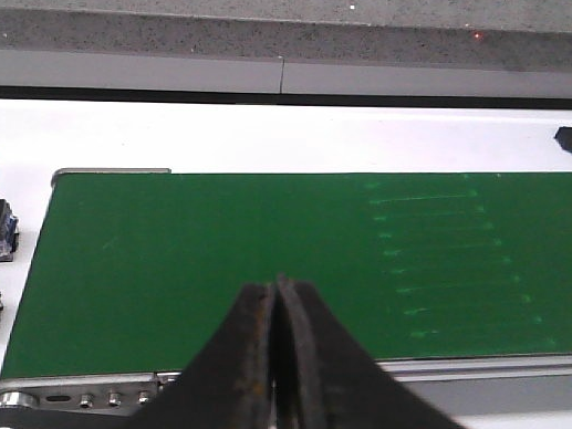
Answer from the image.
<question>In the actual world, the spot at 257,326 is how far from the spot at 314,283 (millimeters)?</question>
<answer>They're about 227 millimeters apart.</answer>
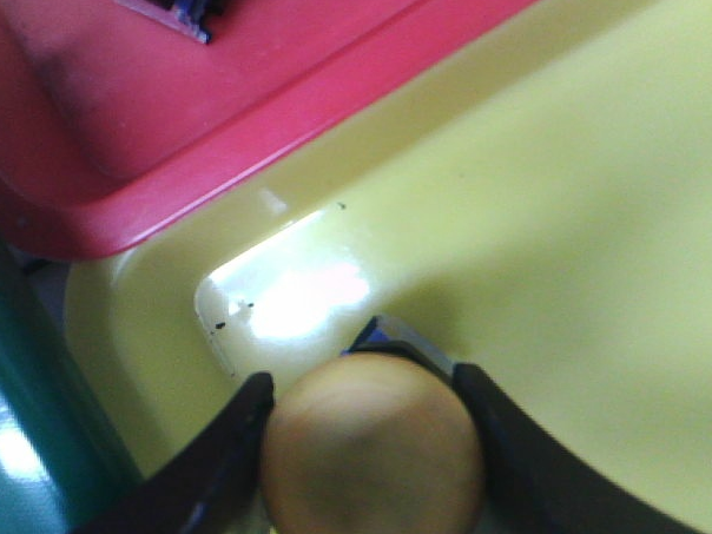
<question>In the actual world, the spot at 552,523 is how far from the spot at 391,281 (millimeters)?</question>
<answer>They're about 108 millimeters apart.</answer>
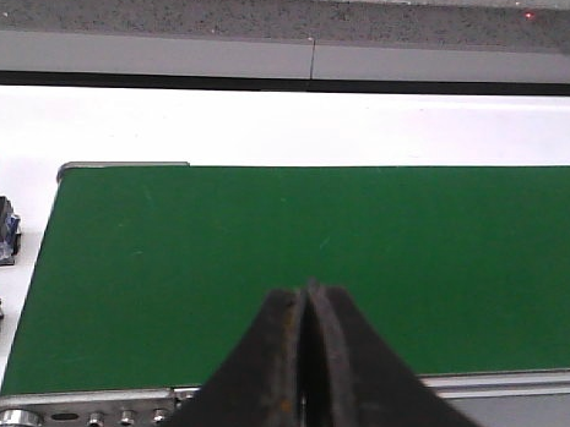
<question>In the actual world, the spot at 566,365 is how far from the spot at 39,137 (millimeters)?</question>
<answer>They're about 415 millimeters apart.</answer>
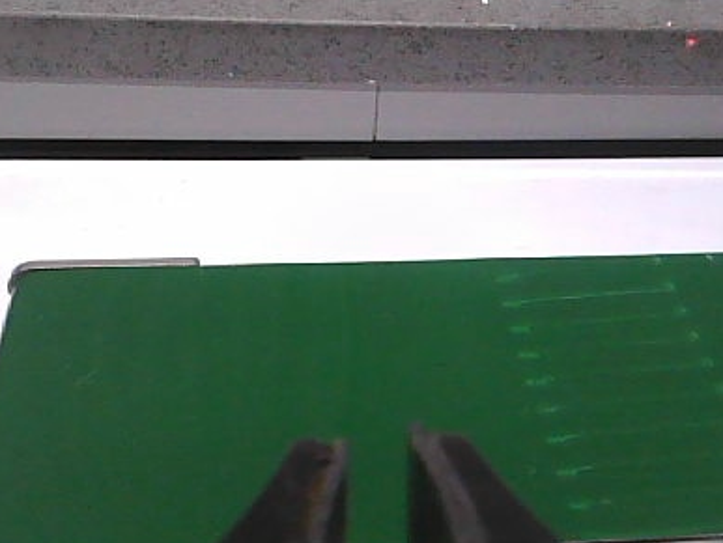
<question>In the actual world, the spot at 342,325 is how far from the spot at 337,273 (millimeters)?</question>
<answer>They're about 33 millimeters apart.</answer>
